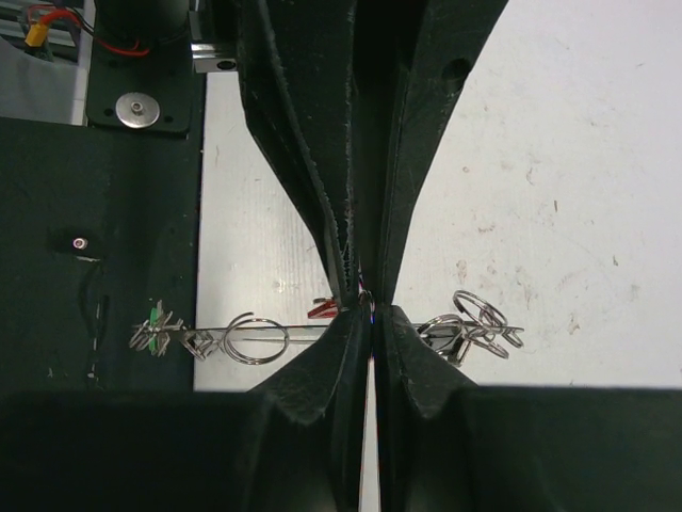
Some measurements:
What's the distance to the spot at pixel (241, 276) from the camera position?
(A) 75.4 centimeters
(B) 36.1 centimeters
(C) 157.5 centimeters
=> B
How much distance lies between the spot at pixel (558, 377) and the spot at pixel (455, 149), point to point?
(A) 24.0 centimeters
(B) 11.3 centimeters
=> A
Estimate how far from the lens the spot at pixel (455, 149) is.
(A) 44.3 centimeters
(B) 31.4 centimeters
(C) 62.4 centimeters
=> A
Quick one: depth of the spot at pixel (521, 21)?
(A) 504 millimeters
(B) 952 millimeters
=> A
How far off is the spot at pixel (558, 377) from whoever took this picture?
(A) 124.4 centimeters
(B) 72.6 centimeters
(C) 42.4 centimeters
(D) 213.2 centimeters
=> C
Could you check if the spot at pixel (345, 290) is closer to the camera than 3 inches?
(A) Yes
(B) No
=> B
